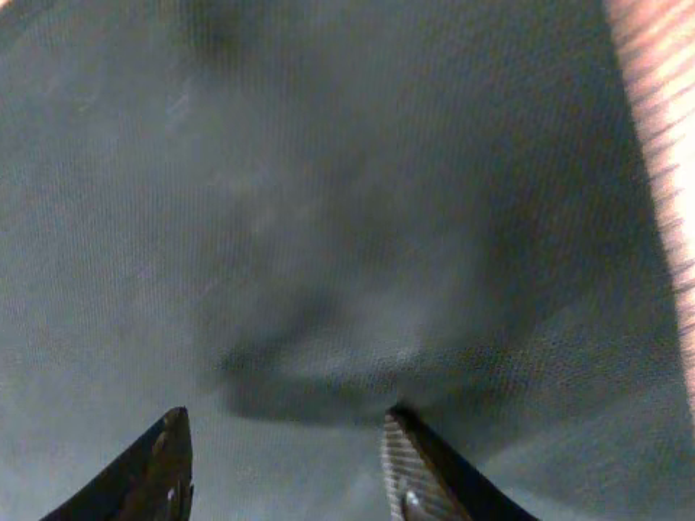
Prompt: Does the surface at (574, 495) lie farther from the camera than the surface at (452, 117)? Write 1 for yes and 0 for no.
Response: 1

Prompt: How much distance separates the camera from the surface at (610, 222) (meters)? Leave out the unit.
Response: 0.078

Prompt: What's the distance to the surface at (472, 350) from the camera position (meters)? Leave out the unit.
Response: 0.090

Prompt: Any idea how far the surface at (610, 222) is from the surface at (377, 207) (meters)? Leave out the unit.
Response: 0.037

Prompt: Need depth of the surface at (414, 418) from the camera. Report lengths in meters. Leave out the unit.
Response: 0.089

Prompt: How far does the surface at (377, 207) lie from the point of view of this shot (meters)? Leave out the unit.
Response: 0.083

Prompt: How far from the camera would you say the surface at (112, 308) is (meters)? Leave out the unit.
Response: 0.101

